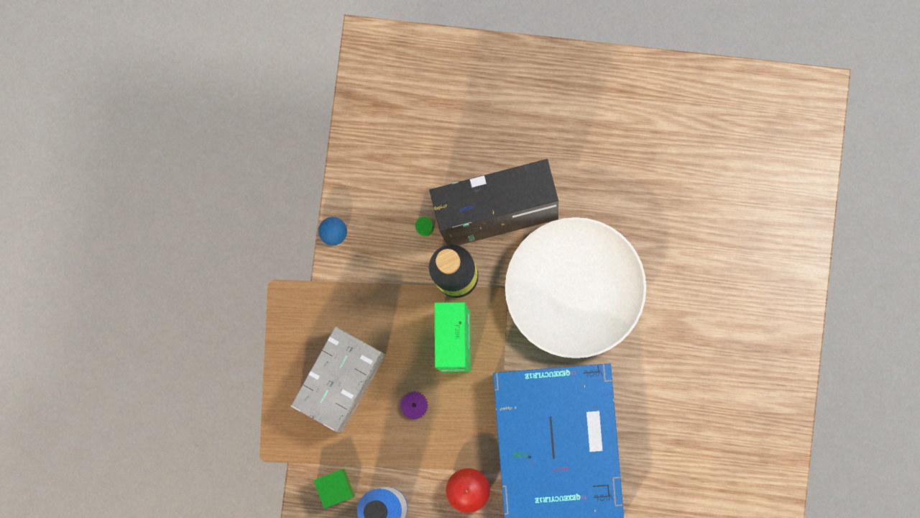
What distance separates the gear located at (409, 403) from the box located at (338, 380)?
12 cm

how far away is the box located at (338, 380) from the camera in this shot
266 cm

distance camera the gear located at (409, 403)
272 cm

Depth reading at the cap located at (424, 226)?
272 cm

